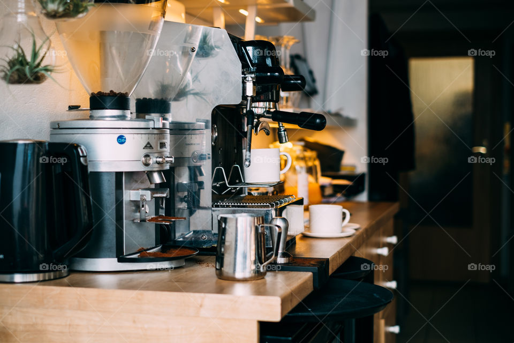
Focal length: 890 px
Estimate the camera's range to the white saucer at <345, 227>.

2.05 m

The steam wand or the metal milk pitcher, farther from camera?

the steam wand

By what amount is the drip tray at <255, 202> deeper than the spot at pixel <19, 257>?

0.23 m

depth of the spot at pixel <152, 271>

1.50 m

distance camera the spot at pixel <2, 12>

1.48 m

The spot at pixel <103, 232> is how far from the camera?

1.48 m

